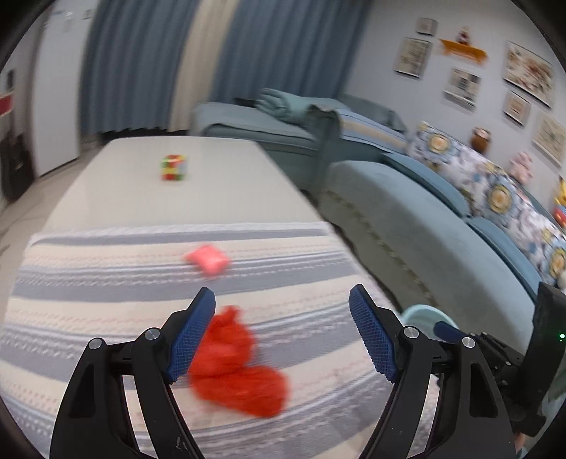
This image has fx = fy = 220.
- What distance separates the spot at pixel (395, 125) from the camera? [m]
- Looks like 1.574 m.
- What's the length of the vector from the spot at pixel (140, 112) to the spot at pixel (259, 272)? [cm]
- I get 204.8 cm.
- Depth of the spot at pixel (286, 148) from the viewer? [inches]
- I'd estimate 47.4 in.
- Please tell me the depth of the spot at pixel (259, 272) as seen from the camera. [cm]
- That's 35.5 cm.
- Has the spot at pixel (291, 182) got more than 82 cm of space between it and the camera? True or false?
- true
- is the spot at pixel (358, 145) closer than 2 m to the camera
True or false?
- true
